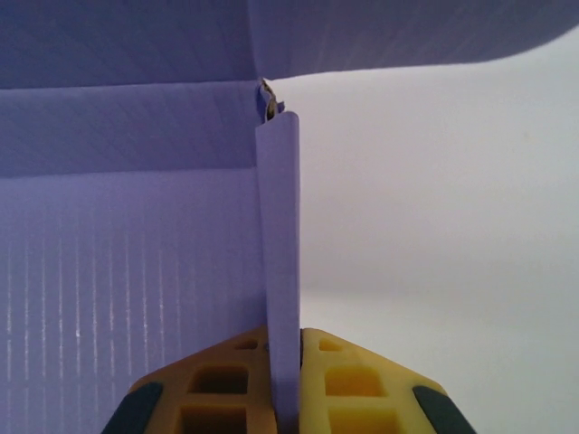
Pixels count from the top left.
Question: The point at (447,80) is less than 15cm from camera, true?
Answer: No

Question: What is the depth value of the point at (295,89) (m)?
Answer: 0.394m

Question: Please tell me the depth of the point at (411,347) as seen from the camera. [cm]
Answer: 24.8cm

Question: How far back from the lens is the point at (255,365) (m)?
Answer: 0.072m

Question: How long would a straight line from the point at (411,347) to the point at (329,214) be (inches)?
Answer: 4.9in

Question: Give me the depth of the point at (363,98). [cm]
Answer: 37.0cm

